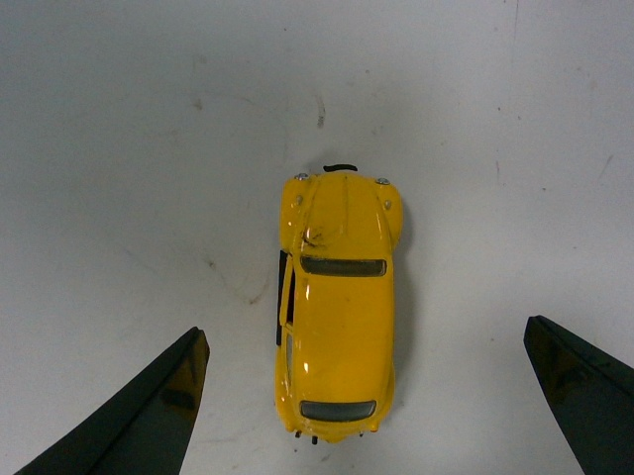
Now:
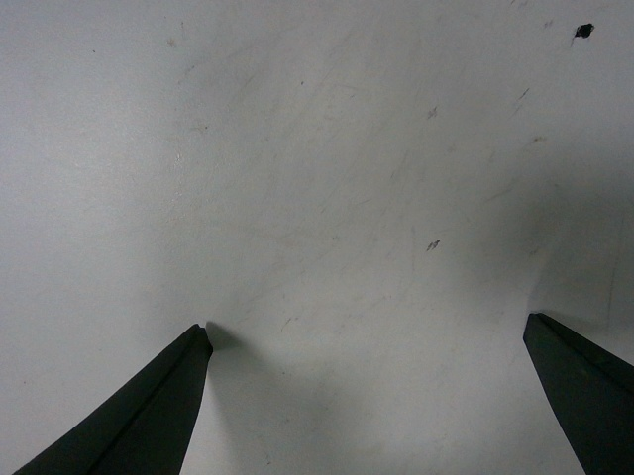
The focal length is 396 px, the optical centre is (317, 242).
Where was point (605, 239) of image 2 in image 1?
out of view
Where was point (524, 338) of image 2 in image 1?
on the gripper
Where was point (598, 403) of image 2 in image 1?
on the gripper
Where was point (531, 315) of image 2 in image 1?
on the gripper
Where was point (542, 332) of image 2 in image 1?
on the gripper
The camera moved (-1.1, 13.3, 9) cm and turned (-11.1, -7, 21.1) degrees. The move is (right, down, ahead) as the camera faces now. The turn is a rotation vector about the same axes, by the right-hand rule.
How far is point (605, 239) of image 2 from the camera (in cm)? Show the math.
Match in image 1: out of view, so can't triangulate
Depth by eye ≈ 9.6 cm
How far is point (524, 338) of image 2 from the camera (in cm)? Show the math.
Match in image 1: it moves with the camera, so can't triangulate
Depth by eye ≈ 9.8 cm
